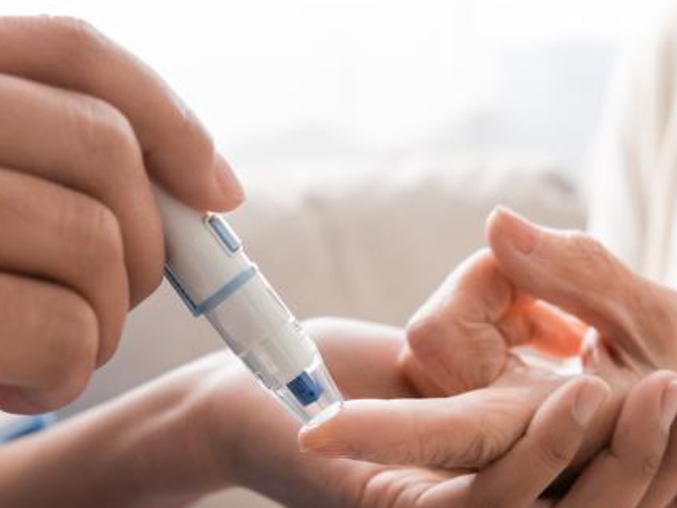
**Question:** Which object lies further away from the lens, the spot at (653, 240) or the white lancet device at (243, 309)?
**Answer:** the spot at (653, 240)

**Question:** What's the z-distance of the spot at (27, 186) from the camera? Roughly is fine. Spell it out.
**Answer:** three hundred fifty-three millimetres

**Question:** quick q: the spot at (146, 448) farther from cam than the spot at (457, 441)? Write 1 for yes and 0 for no.
**Answer:** 1

